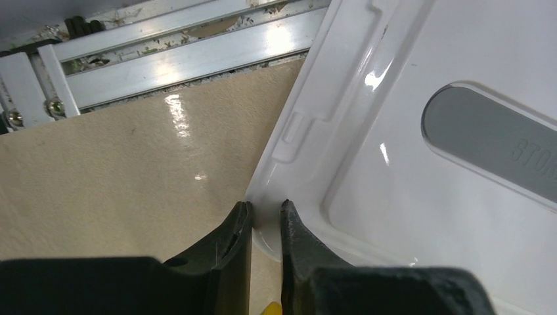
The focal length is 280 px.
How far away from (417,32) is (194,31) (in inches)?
4.91

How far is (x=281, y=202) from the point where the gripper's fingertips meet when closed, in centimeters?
1.0

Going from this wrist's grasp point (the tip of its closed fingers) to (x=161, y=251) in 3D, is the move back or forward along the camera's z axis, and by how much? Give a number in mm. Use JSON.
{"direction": "forward", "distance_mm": 32}

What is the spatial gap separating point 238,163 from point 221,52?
0.067m

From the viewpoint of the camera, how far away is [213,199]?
17.1 centimetres

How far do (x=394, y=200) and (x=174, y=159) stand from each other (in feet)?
0.418

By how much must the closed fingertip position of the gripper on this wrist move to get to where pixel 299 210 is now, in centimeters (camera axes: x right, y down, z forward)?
(1.7, 0.3, 0.8)

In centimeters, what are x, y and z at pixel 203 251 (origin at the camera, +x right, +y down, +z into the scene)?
(-2.3, 2.6, 8.1)

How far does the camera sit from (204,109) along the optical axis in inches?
6.27

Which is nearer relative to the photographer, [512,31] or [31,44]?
[512,31]

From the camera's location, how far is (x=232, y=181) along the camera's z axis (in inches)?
6.63

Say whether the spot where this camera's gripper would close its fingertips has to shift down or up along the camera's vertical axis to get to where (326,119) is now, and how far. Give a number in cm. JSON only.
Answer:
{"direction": "up", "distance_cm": 4.6}

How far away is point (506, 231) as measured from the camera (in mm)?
155

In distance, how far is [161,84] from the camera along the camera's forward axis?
17.3 cm

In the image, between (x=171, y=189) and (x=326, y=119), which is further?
(x=171, y=189)

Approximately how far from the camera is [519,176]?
148 mm

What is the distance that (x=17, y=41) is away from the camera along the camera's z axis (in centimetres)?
17.9

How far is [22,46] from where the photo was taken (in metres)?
0.174

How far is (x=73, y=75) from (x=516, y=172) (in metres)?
0.262

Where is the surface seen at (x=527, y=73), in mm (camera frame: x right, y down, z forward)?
(120, -42, 137)

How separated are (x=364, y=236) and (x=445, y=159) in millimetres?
60

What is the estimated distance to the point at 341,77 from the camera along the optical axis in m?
0.141

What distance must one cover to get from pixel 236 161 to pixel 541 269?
185 mm

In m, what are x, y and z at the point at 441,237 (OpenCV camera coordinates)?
(0.089, 0.043, 0.157)

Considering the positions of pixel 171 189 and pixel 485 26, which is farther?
pixel 171 189
